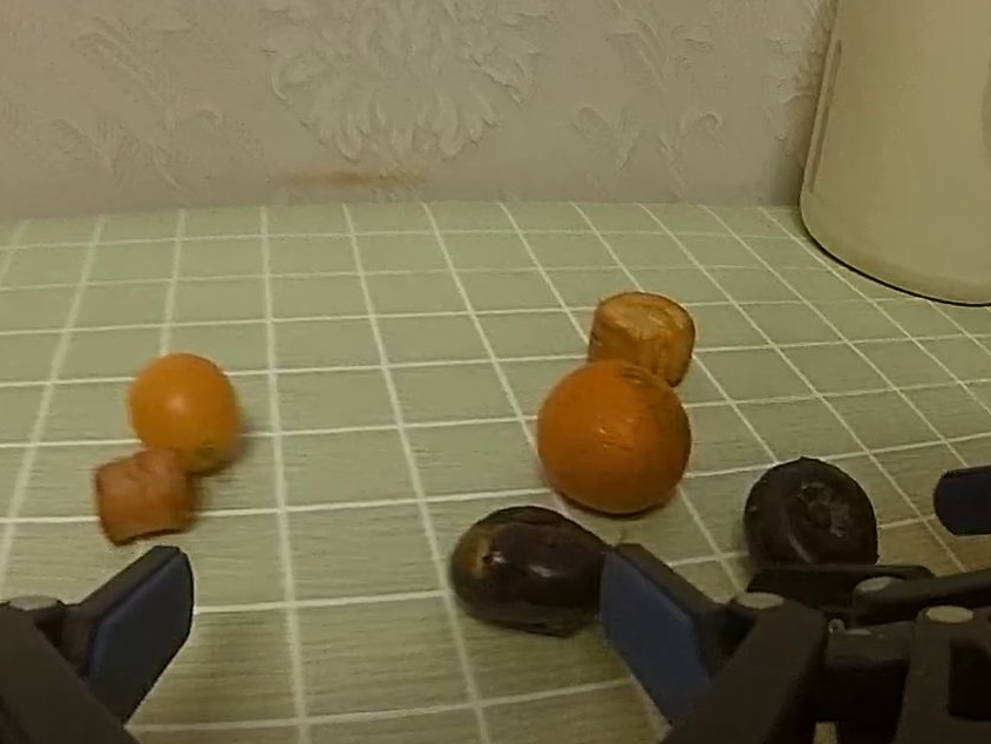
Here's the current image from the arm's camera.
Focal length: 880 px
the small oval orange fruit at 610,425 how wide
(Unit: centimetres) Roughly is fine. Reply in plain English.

Width-wise, the small oval orange fruit at 610,425 comes in at 4 cm.

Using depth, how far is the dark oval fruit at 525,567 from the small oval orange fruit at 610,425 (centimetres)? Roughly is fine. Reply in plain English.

As the crow flies, the dark oval fruit at 525,567 to the small oval orange fruit at 610,425 is 5 cm.

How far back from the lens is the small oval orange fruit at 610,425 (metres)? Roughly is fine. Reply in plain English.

Measured from the camera, the small oval orange fruit at 610,425 is 0.22 m away.

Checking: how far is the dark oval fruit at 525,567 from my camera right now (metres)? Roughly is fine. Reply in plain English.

The z-distance from the camera to the dark oval fruit at 525,567 is 0.18 m.

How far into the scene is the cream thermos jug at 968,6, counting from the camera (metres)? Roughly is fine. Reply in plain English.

The depth of the cream thermos jug at 968,6 is 0.30 m.

